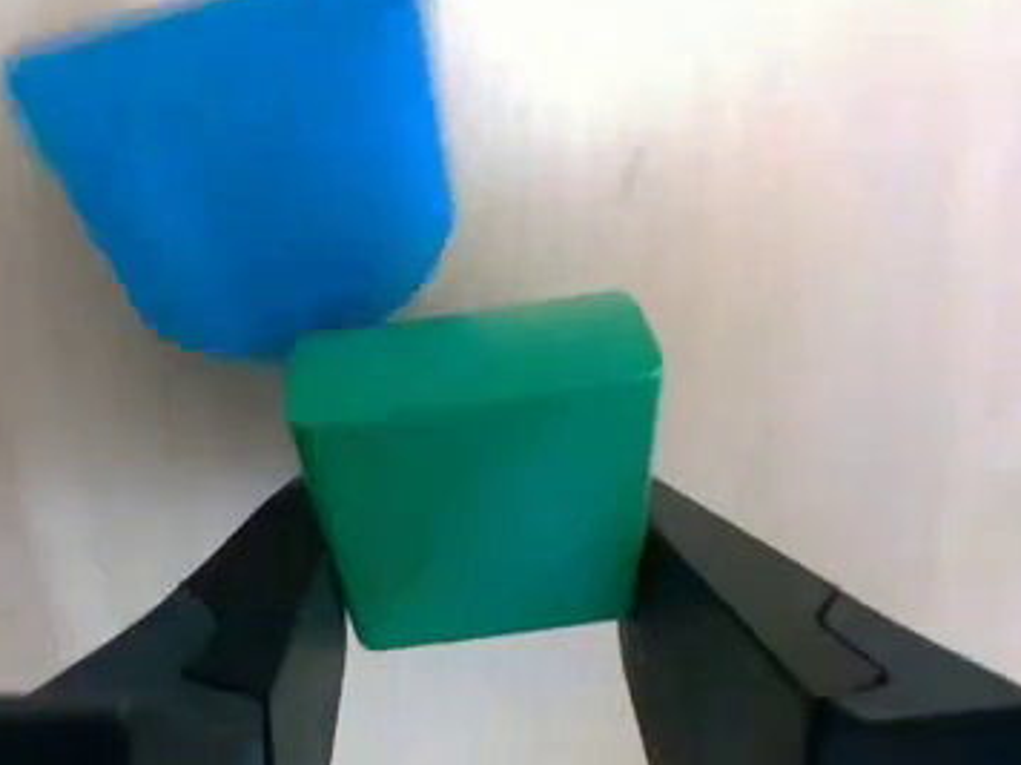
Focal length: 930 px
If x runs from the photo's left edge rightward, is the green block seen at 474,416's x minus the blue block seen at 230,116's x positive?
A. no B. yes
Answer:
B.
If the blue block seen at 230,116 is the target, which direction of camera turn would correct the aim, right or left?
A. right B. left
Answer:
B.
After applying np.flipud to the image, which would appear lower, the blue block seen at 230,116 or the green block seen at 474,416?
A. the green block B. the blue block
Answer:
B.
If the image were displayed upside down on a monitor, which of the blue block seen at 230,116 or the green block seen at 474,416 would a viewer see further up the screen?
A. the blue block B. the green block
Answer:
B.
